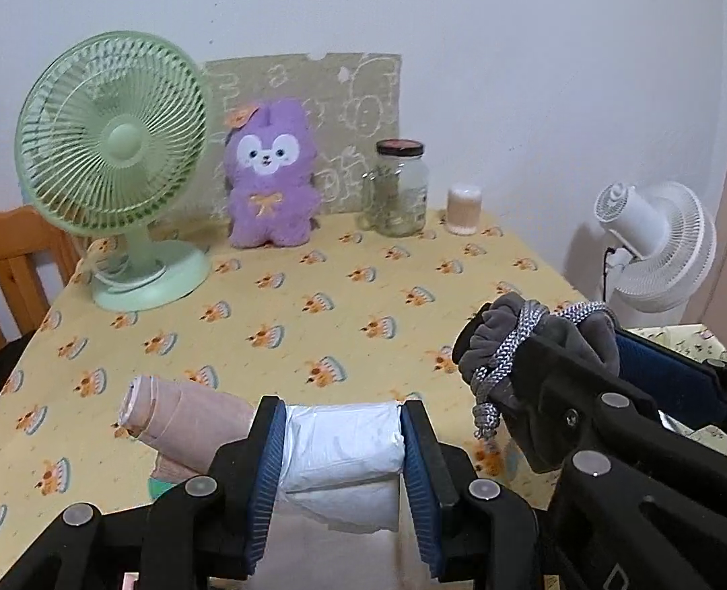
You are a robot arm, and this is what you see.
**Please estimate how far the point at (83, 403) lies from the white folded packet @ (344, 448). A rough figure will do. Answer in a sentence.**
I get 34 cm.

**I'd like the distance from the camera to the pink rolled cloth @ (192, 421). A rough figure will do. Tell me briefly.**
Looks like 11 cm.

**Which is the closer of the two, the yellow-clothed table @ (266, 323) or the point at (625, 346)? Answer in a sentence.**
It's the point at (625, 346).

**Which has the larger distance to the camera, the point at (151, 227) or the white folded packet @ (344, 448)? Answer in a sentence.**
The point at (151, 227) is the farther one.

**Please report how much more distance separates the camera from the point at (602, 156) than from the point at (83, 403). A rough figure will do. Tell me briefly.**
Roughly 46 cm farther from the camera.

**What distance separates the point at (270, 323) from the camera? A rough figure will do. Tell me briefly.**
44 cm.

